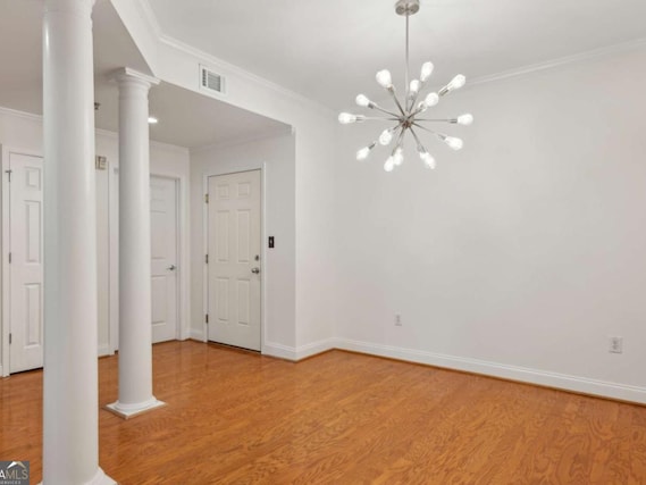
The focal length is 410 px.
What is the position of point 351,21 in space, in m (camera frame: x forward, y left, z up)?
(2.85, -0.20, 1.53)

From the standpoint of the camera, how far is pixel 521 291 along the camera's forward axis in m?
3.67

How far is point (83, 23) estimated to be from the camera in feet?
6.23

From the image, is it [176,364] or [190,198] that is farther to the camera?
[190,198]

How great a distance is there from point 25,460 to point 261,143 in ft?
11.2

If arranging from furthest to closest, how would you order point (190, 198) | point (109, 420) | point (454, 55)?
point (190, 198) → point (454, 55) → point (109, 420)

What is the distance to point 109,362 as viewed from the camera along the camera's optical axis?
425cm

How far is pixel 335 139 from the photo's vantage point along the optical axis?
4849mm

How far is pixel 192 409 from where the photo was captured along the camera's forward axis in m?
3.06

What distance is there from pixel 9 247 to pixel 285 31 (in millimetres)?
3196

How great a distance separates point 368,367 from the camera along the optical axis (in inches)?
164

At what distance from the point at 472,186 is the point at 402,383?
6.33 ft

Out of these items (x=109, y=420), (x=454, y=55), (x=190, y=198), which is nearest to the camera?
(x=109, y=420)

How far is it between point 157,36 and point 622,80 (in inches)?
140

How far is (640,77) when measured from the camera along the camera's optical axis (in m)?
3.20

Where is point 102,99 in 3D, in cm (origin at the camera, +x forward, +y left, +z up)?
(341, 183, 119)

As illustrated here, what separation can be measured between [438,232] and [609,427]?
203 cm

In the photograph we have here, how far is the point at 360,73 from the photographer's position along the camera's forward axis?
146 inches

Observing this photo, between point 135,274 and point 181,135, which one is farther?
point 181,135

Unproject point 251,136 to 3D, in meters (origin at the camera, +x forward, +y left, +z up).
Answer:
(4.64, 0.81, 1.19)

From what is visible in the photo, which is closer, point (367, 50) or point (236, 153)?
point (367, 50)

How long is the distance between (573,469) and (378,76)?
2.47 meters

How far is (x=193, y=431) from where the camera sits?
2719 millimetres
